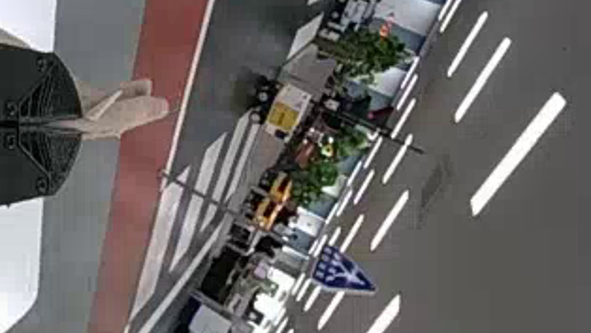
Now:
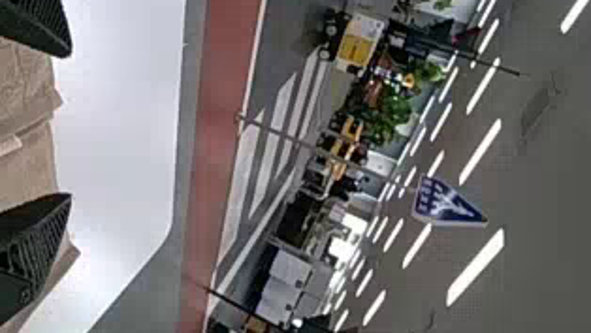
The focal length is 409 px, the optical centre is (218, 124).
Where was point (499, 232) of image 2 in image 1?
[396, 298]
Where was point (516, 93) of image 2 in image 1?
[420, 169]
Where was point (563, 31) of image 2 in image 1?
[456, 120]
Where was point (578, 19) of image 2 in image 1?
[467, 112]
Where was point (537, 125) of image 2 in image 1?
[433, 200]
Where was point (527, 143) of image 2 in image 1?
[425, 217]
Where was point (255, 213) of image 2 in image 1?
[176, 266]
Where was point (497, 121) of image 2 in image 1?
[405, 192]
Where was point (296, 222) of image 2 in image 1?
[221, 277]
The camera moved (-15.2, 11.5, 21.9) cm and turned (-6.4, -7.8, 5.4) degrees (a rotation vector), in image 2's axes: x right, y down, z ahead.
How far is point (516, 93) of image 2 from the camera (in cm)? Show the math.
Match in image 1: (420, 169)
Lens distortion: small
Without the rotation = (420, 169) rotated by (6.4, 7.8, -5.4) degrees = (495, 101)
Parallax in x = 495 - 516 = -21 px
Pixels from centre = 495 - 218 = 277 px
Depth = (focal length * move right - pixels from centre * move ahead) / parallax = (409 * (-15.2) - 277 * 21.9) / (-21) = (-6216.8 - 6066.3) / (-21) = -12283.1 / (-21) = 584.9 cm
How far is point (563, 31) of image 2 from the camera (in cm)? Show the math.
Match in image 1: (456, 120)
Lens distortion: small
Without the rotation = (456, 120) rotated by (6.4, 7.8, -5.4) degrees = (537, 44)
Parallax in x = 537 - 563 = -26 px
Pixels from centre = 537 - 218 = 319 px
Depth = (focal length * move right - pixels from centre * move ahead) / parallax = (409 * (-15.2) - 319 * 21.9) / (-26) = (-6216.8 - 6986.1) / (-26) = -13202.9 / (-26) = 507.8 cm
